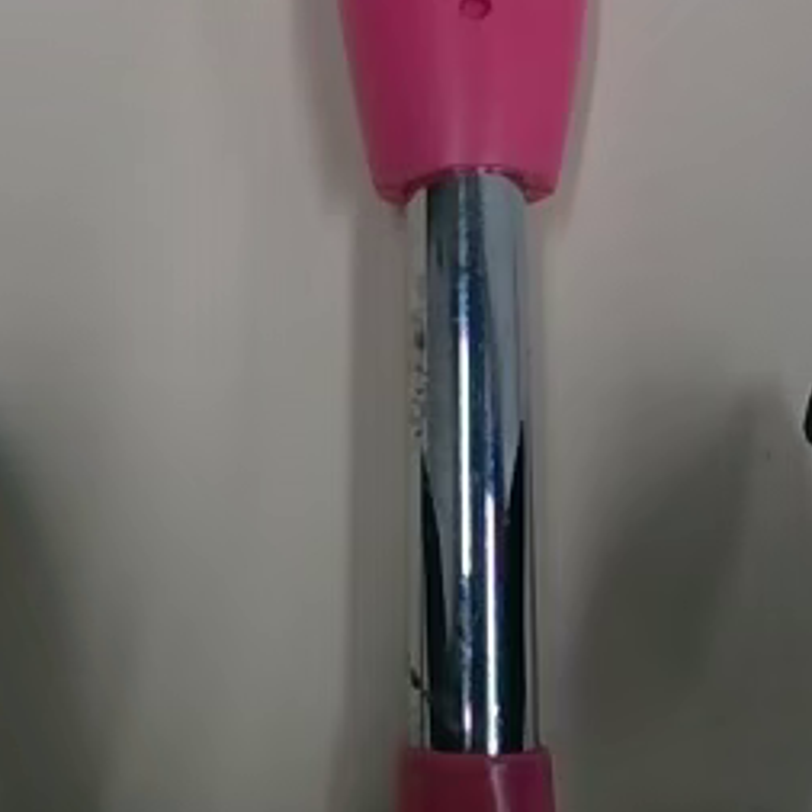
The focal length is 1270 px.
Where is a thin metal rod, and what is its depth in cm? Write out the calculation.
Position in the image: (473, 367)
Edges: (466, 174), (475, 752)
Size in pixels = sqrt((475 - 466)^2 + (752 - 174)^2) = 578 px
Real size ≈ 4.3 cm
Depth = focal length * real size / size in pixels = 1270 * 4.3 / 578 = 9.4 cm
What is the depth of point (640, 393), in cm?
10.7
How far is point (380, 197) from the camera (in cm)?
10.5
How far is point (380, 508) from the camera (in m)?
0.102
